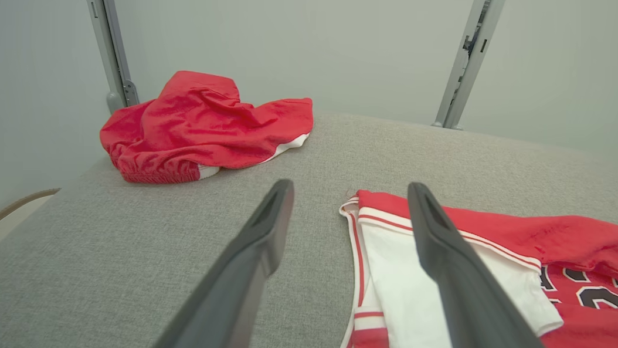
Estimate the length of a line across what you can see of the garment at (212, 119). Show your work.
Real size: about 25.6 cm
Edges: (103, 147), (290, 99)
Size in the image = sqrt((290 - 103)^2 + (147 - 99)^2) = 193 px
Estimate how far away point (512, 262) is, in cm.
23.6
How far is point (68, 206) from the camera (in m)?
0.272
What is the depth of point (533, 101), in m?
0.866
